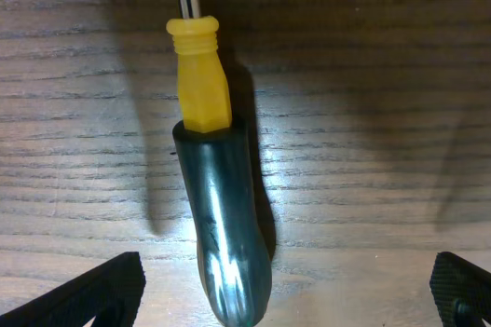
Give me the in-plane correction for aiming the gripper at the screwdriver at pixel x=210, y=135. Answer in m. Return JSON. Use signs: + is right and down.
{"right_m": -0.02, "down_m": -0.05}
